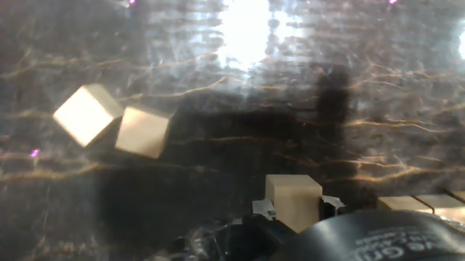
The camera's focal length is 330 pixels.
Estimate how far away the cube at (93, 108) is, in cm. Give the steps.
True size ≈ 4.0 cm
Edges: (68, 133), (109, 93)
Size in the image = √((109 − 68)² + (133 − 93)²) = 57 px
Depth = focal length × true size ÷ size in the image = 330 × 4.0 ÷ 57 = 23.2 cm
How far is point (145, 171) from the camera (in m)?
0.264
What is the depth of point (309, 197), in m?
0.187
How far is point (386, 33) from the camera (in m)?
0.253
